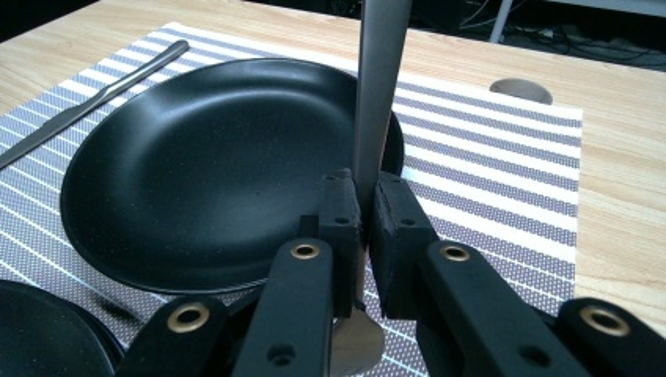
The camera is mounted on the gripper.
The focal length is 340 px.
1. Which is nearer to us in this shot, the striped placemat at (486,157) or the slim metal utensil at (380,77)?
The nearer one is the slim metal utensil.
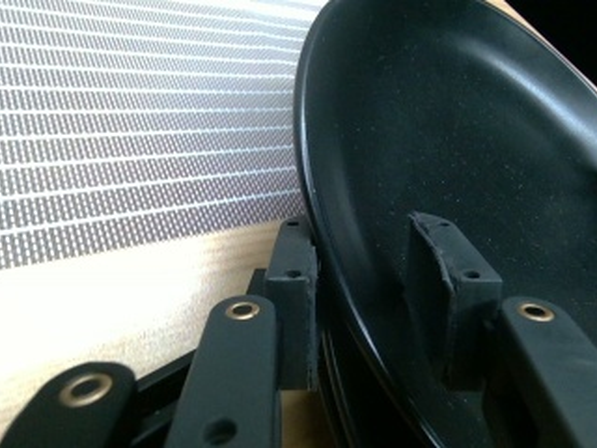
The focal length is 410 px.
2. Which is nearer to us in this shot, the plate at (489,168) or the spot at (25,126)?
The nearer one is the spot at (25,126).
